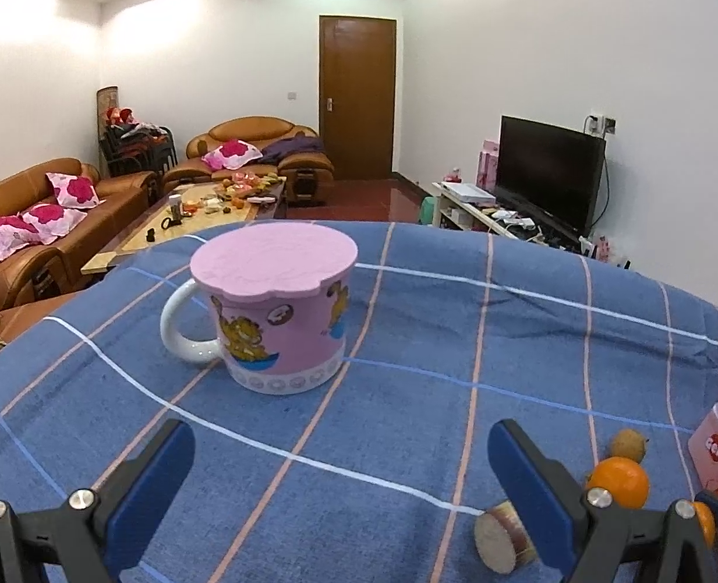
Q1. How far is point [145, 73] to point [396, 409]? Report lengths in cm. A rough figure will do. Number only.
A1. 452

Q2. Check: point [251, 148] nearer than 600 centimeters to camera? Answer yes or no.
A2. yes

Q3. From the camera's point of view, is point [48, 233] more than 300 centimeters away? Answer yes or no.
A3. no

Q4. Would you say point [370, 228] is behind point [145, 73], depth-wise, from the camera's view? Answer yes or no.
A4. no

Q5. Would you say point [396, 409] is behind point [635, 303], depth-wise, from the camera's view? Answer yes or no.
A5. no

Q6. Estimate the camera's range to point [275, 483]. Report lengths in cm. A rough figure will do. Number only.
A6. 15

Q7. What is the Euclidean distance between point [370, 228] and point [635, 303]? Report lengths in cm. A rough figure will do. Number only.
A7. 25

